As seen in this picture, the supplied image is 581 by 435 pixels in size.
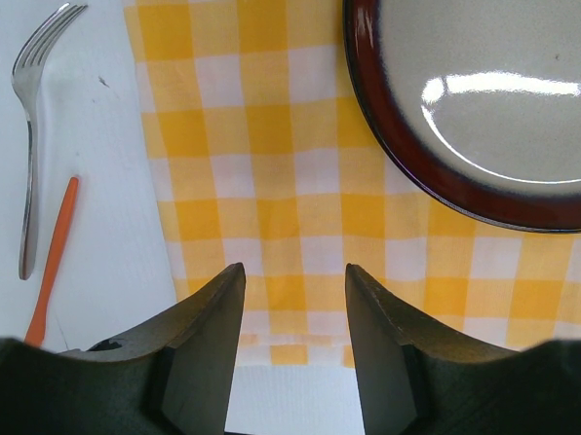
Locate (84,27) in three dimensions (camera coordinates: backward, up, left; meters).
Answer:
(-0.213, 0.104, 0.113)

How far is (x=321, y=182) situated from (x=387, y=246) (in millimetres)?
54

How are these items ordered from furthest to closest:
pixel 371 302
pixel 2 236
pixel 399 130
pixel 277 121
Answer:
1. pixel 2 236
2. pixel 277 121
3. pixel 399 130
4. pixel 371 302

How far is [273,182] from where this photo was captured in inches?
8.57

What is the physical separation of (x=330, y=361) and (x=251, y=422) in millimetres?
94

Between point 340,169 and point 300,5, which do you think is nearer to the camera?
point 300,5

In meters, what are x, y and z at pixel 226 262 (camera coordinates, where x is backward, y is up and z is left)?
(-0.239, -0.028, 0.040)

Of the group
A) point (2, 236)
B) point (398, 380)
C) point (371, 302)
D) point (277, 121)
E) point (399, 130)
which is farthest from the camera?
point (2, 236)

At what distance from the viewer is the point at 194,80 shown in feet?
0.666

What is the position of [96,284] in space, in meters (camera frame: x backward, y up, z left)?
(-0.274, -0.048, 0.139)

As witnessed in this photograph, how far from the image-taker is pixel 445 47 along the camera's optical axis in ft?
0.581

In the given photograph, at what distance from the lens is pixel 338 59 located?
190 mm

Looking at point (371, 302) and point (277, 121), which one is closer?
point (371, 302)

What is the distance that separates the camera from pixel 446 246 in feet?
0.701

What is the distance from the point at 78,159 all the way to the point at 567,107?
0.890 feet

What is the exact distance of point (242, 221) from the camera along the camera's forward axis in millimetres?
229

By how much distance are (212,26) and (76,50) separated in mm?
85

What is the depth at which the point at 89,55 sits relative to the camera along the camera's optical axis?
0.714ft

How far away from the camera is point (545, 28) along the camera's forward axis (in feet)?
0.551

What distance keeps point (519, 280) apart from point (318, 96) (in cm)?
15.2

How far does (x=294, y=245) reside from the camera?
0.754 ft
